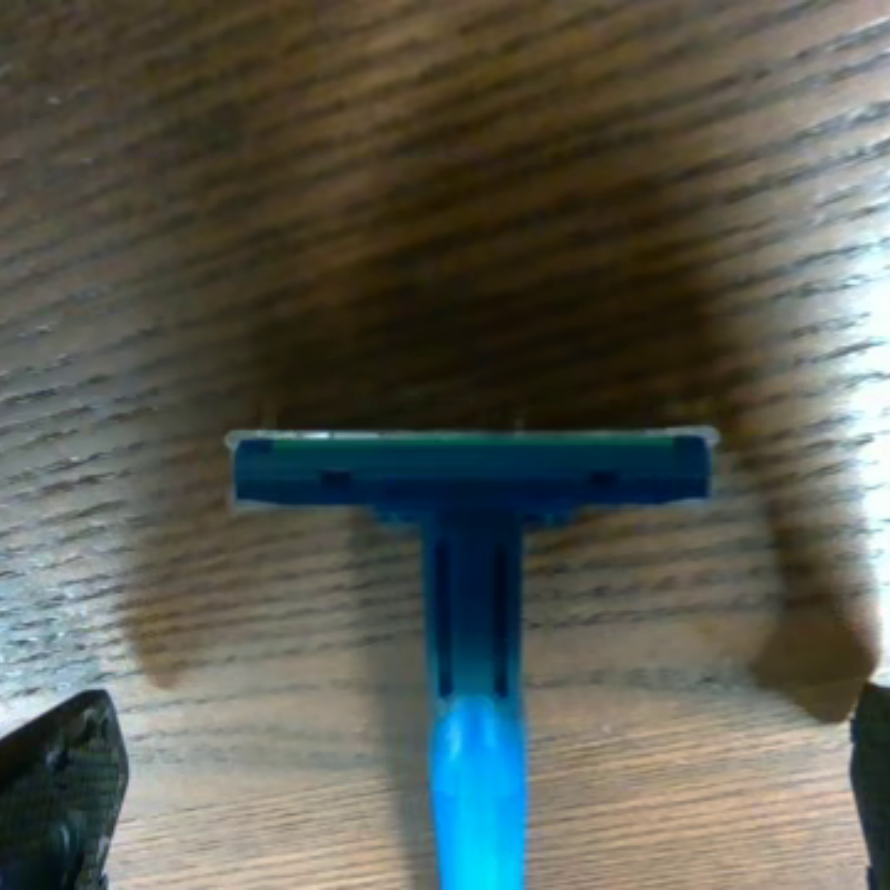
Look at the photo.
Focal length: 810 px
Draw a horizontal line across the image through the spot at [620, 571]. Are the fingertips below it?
Yes.

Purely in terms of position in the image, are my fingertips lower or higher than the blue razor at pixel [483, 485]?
Lower.

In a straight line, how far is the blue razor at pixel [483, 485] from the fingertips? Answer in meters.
0.040 m.

